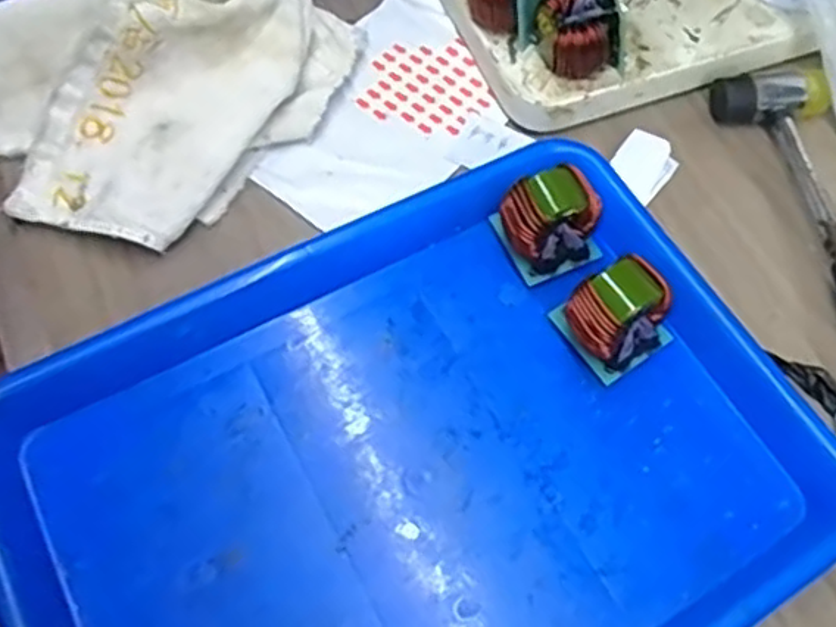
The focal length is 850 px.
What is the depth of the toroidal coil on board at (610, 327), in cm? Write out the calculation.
Opposite edges: (575, 351), (664, 278)
True span ~ 5.5 cm
Apparent span = sqrt((664 - 575)**2 + (351 - 278)**2) = 115 px
Distance from the camera = focal length * true span / apparent span = 850 * 5.5 / 115 = 40.7 cm
